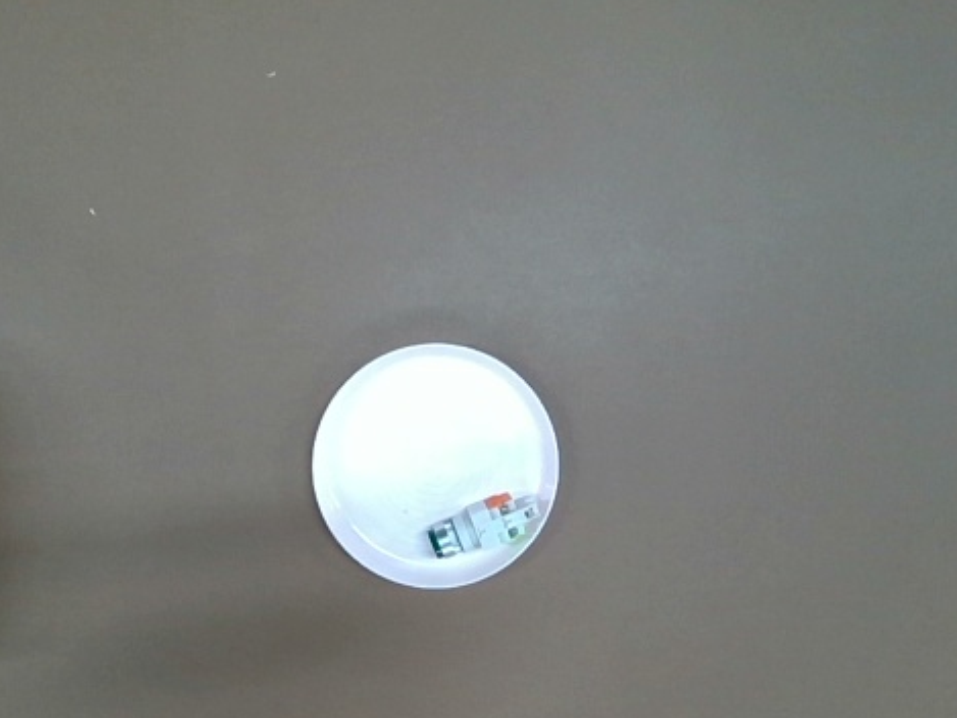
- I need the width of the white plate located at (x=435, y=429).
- Something like 184 mm.
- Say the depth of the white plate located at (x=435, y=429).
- About 597 mm.
